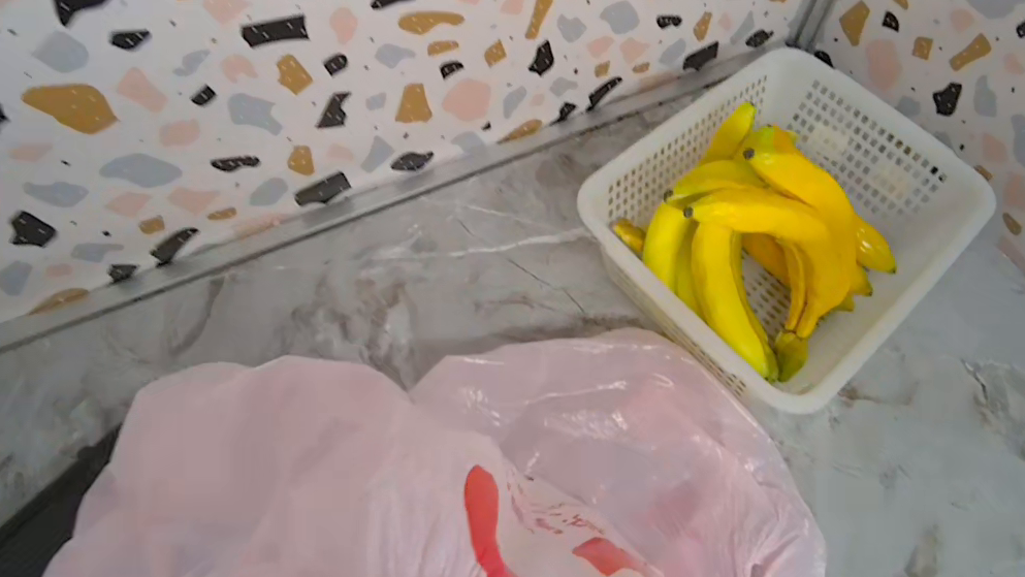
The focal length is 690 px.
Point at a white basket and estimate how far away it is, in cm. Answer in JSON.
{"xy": [909, 183], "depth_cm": 70.3}
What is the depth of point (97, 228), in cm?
61.0
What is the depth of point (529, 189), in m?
0.757
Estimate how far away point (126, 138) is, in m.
0.564
